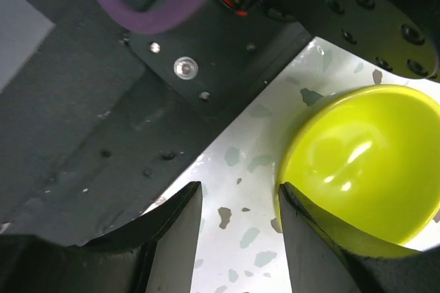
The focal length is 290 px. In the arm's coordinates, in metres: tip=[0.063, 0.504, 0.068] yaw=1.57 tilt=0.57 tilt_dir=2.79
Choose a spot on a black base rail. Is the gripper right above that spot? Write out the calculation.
Black base rail: pixel (148, 82)
Going straight down, the gripper lands at: (222, 151)
Error right in the image ~ -0.044 m
Error up in the image ~ 0.049 m
Image right, in the arm's axes = (cos(yaw), sin(yaw)) = (cos(1.57), sin(1.57)) = (0.001, 1.000)
Image up, in the arm's axes = (-sin(yaw), cos(yaw)) = (-1.000, 0.001)
Move = error right * image right + error up * image up = -0.044 * (0.001, 1.000) + 0.049 * (-1.000, 0.001) = (-0.049, -0.044) m
Target = tip + move = (0.063, 0.504) + (-0.049, -0.044) = (0.014, 0.460) m
Length of the move = sqrt((-0.049)**2 + (-0.044)**2) = 0.066 m
Lined up (within 0.02 m)? 0.066 >= 0.02, so no
